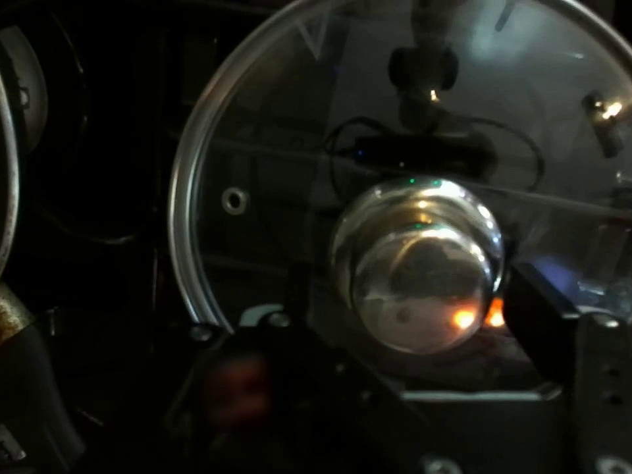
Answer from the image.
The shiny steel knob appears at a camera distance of 15.2 centimeters.
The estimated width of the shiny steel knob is 5.8 centimeters.
